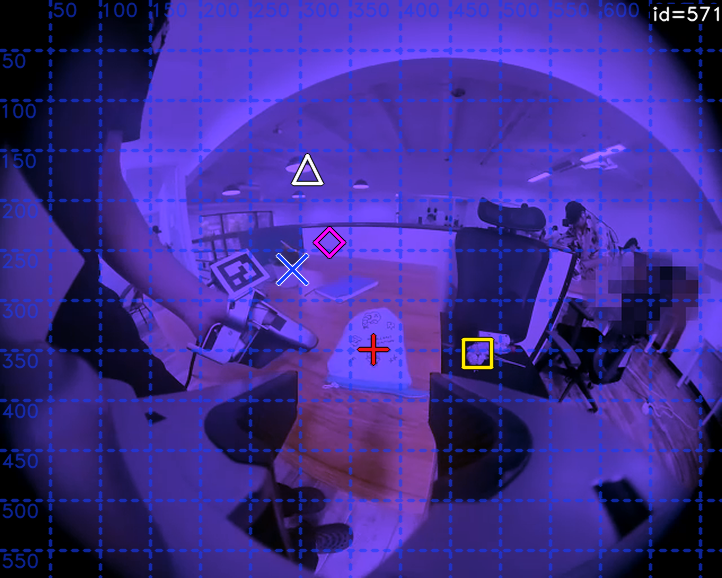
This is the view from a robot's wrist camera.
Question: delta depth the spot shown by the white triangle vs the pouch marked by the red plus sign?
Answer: Something like 102.4 inches.

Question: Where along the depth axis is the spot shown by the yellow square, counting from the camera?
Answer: Close to 26.3 inches.

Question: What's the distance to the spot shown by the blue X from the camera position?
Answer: 25.2 inches.

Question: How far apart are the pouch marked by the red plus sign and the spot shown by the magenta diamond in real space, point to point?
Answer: Straight line: 39.3 inches.

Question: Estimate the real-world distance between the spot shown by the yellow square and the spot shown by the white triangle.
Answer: That's roughly 151.9 inches.

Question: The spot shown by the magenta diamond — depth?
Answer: It's roughly 45.5 inches from the lens.

